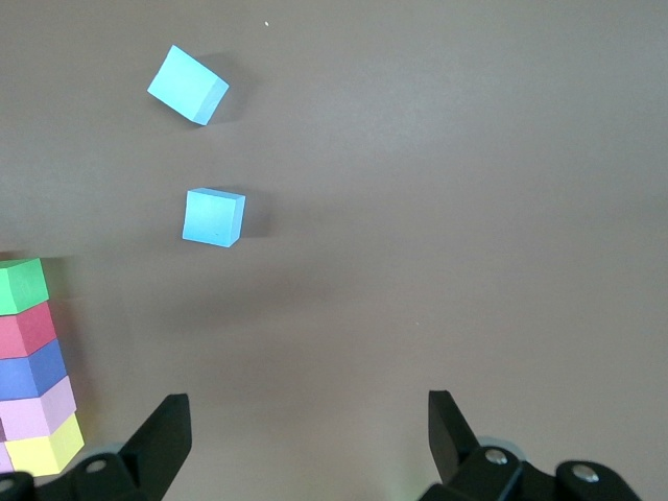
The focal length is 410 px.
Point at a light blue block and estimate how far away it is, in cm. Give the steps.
Position in the image: (184, 84)
Edges: (160, 68), (216, 105)
Span in pixels = sqrt((216 - 160)^2 + (105 - 68)^2) = 67 px
Actual span ≈ 7.5 cm
Distance from the camera = focal length * actual span / span in pixels = 410 * 7.5 / 67 = 45.9 cm
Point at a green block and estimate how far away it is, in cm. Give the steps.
Position in the image: (24, 291)
Edges: (24, 259), (24, 310)
Span in pixels = 310 - 259 = 51 px
Actual span ≈ 6.8 cm
Distance from the camera = focal length * actual span / span in pixels = 410 * 6.8 / 51 = 54.7 cm
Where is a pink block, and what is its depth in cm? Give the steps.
Position in the image: (26, 331)
Edges: (18, 314), (31, 353)
Span in pixels = sqrt((31 - 18)^2 + (353 - 314)^2) = 41 px
Actual span ≈ 5.6 cm
Distance from the camera = focal length * actual span / span in pixels = 410 * 5.6 / 41 = 56.0 cm
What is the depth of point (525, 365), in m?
0.615
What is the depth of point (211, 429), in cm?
62.8
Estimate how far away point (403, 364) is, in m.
0.611
